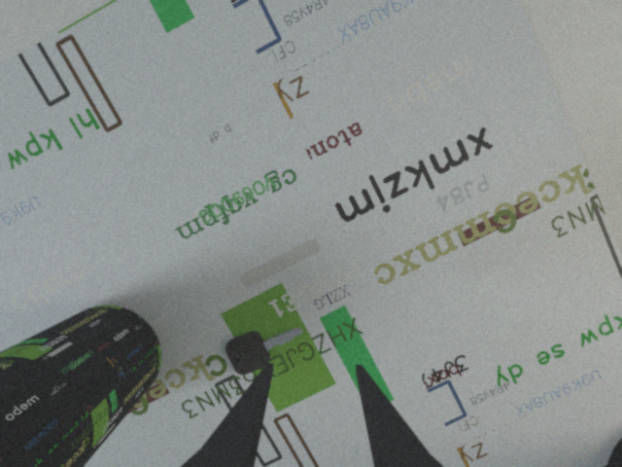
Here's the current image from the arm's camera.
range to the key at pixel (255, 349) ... 19.8 cm
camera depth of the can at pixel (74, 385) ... 13.2 cm
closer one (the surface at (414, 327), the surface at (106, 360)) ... the surface at (106, 360)
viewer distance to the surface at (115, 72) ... 18.0 cm
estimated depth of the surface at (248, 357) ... 19.9 cm
